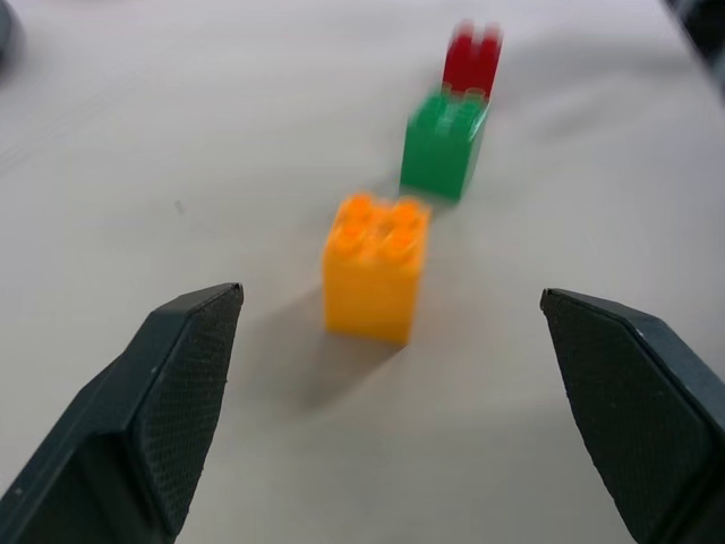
* **more distant: the spot at (188,418) or the spot at (414,152):** The spot at (414,152).
* **depth reading for the spot at (304,423):** 5.5 inches.
* **the spot at (433,152) distance to camera:** 8.7 inches.
* **nearer item, the spot at (468,109) vs the spot at (201,452):** The spot at (201,452).
* **the spot at (188,418) to the spot at (468,109) straight line:** 8.1 inches.
